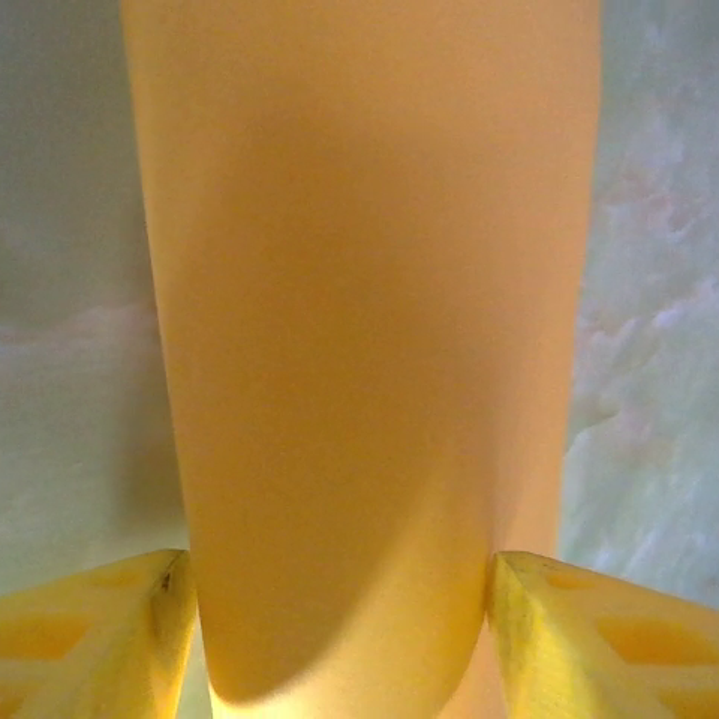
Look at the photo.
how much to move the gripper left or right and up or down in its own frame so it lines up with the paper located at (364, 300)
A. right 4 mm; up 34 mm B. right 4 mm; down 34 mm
A
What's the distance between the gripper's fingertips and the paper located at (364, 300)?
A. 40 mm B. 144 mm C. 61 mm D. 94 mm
A
